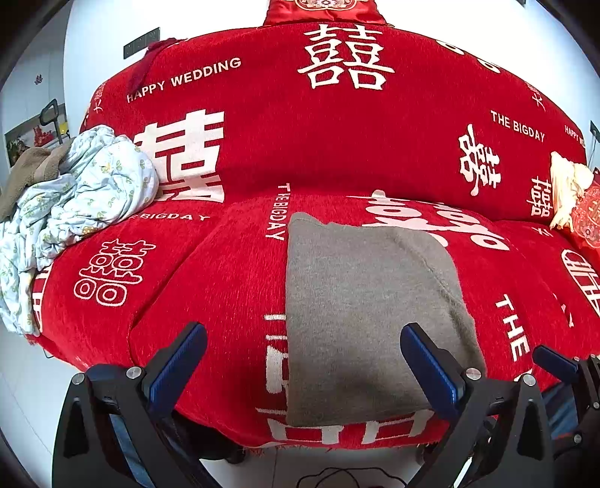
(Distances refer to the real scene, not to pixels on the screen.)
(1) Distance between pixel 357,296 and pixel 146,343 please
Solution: 28.5 cm
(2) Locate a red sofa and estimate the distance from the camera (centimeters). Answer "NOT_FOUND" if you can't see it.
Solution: 338,124, 49.6 cm
